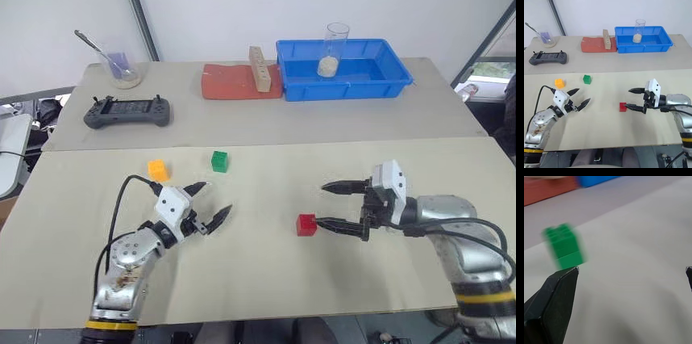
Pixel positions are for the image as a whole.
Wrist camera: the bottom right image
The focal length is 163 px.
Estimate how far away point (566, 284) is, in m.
0.080
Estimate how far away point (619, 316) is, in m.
0.128
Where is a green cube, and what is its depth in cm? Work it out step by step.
Pixel: (565, 246)
Edges: (551, 250), (577, 241)
Size in pixels = √((577 - 551)² + (250 - 241)²) = 28 px
Actual size ≈ 2.9 cm
Depth = focal length × actual size / size in pixels = 163 × 2.9 / 28 = 16.9 cm
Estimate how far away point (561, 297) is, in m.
0.074
